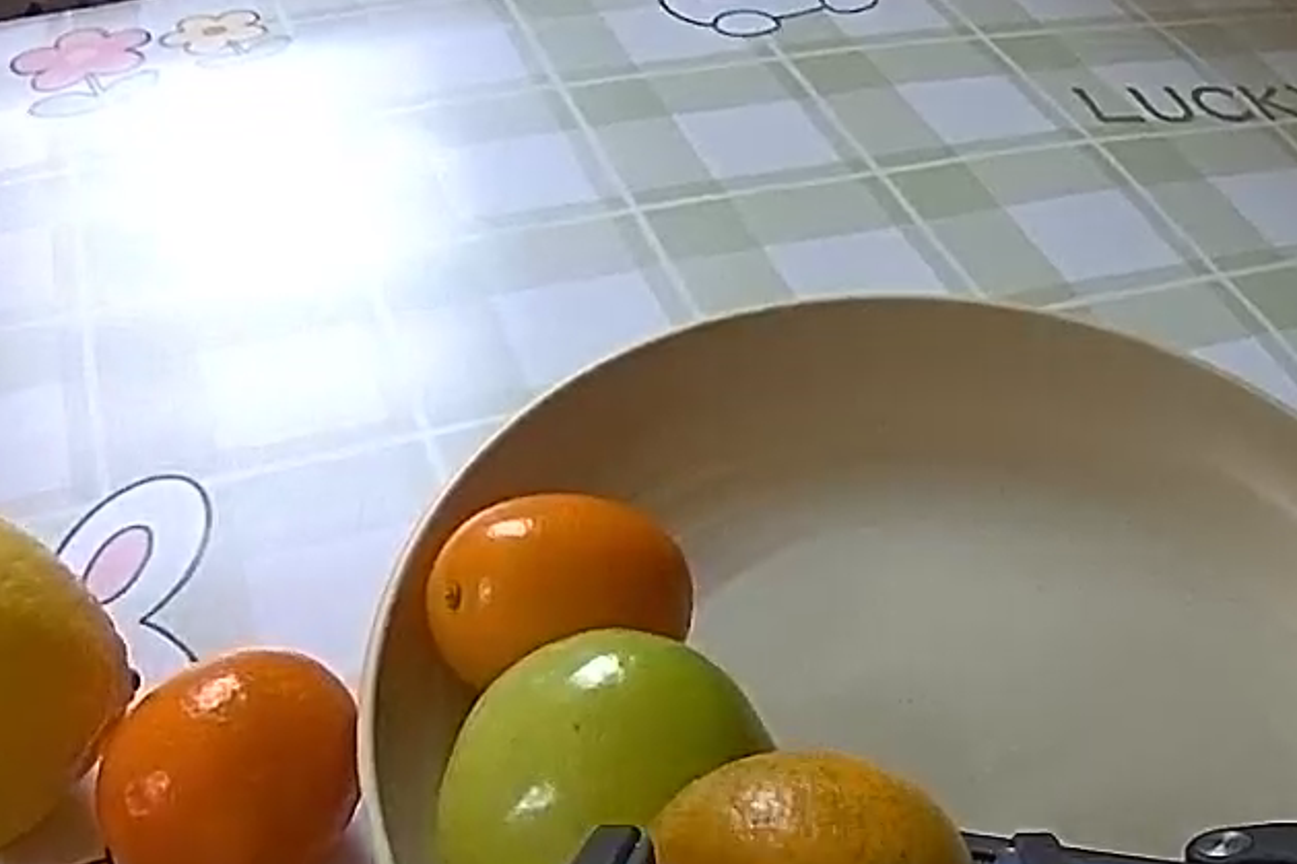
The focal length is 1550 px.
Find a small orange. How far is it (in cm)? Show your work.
Location: (559, 586)
Opposite edges: (423, 614), (678, 547)
Size in the image = √((678 − 423)² + (614 − 547)²) = 264 px
True size ≈ 4.1 cm
Distance = focal length × true size ÷ size in the image = 1550 × 4.1 ÷ 264 = 24.1 cm
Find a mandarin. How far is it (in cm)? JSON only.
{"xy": [223, 782], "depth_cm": 20.6}
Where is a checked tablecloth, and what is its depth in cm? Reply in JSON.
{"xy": [1056, 100], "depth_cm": 43.1}
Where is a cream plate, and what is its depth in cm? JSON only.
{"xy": [1161, 514], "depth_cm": 29.7}
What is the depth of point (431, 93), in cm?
39.6
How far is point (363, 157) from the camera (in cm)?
36.9
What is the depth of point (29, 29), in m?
0.41
